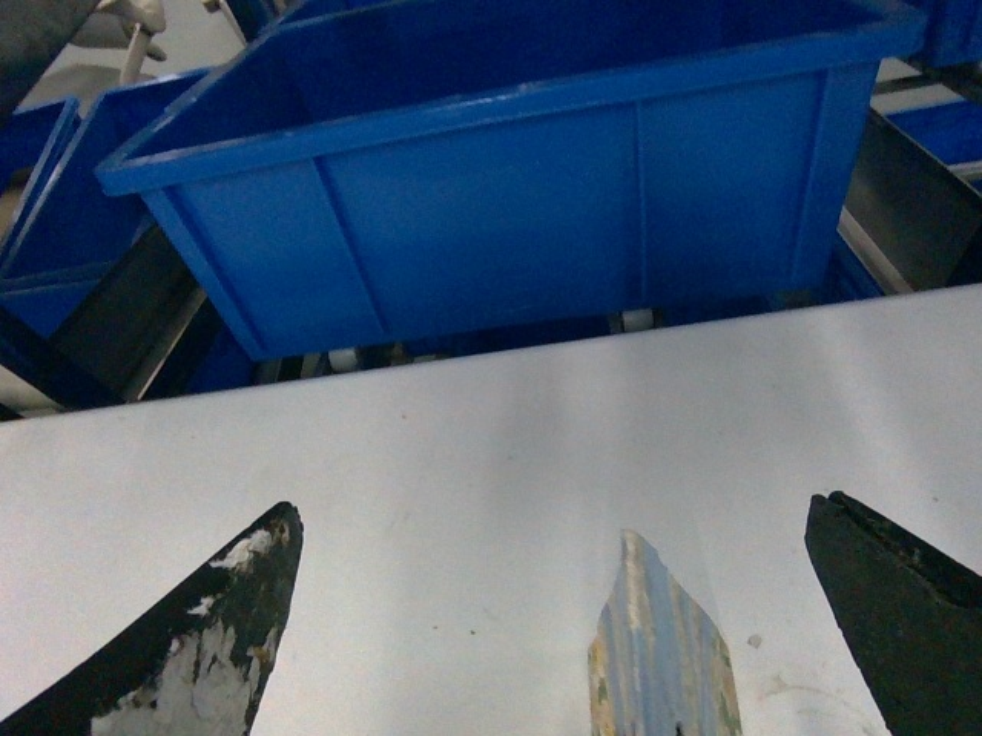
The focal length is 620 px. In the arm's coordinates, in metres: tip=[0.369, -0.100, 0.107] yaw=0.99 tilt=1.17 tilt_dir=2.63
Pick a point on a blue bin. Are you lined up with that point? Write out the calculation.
Blue bin: at (427, 167)
Where the gripper would land if it went straight down: (618, 708)
Error right in the image ≈ -0.076 m
Error up in the image ≈ 0.279 m
Image right, in the arm's axes = (cos(yaw), sin(yaw)) = (cos(0.99), sin(0.99)) = (0.549, 0.836)
Image up, in the arm's axes = (-sin(yaw), cos(yaw)) = (-0.836, 0.549)
Move = error right · image right + error up · image up = -0.076 · (0.549, 0.836) + 0.279 · (-0.836, 0.549) = (-0.275, 0.090) m
Goal = tip + move = (0.369, -0.100) + (-0.275, 0.090) = (0.094, -0.010) m
Distance to move = √((-0.275)² + 0.090²) = 0.289 m
Lined up (within 0.02 m)? 0.289 ≥ 0.02, so no
